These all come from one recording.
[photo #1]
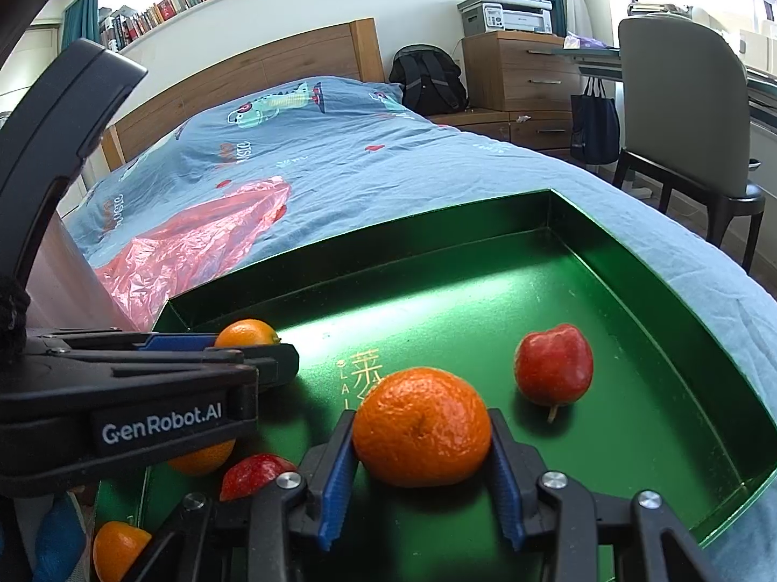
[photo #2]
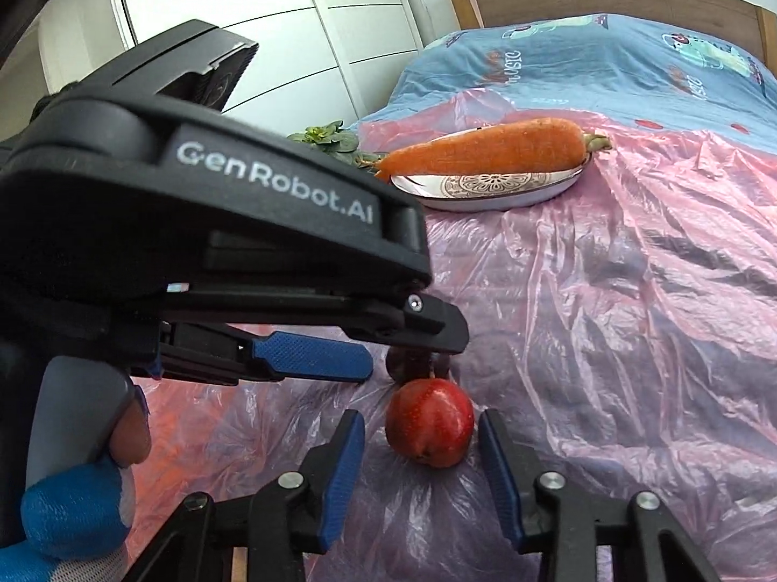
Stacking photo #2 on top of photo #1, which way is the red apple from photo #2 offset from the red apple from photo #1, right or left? Left.
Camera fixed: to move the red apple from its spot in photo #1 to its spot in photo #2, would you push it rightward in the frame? No.
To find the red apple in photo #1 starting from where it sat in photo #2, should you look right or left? Right.
